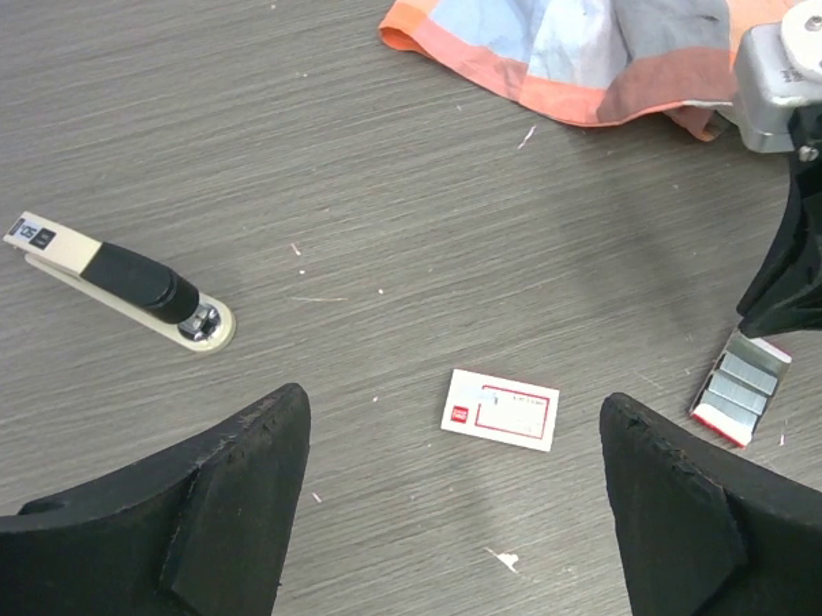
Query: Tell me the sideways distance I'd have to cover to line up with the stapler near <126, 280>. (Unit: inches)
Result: 7.3 left
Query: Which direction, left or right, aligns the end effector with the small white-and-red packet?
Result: right
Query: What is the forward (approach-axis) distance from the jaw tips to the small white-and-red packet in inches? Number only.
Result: 4.5
